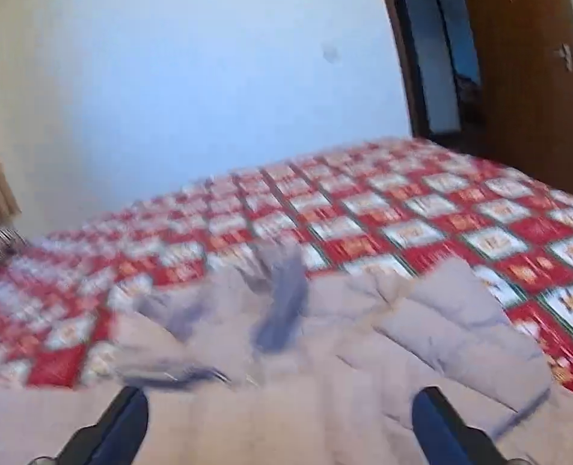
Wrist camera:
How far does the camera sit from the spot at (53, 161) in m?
1.79
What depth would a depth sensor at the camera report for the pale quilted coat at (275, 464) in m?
0.23
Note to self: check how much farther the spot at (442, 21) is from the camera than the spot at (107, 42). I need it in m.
1.65
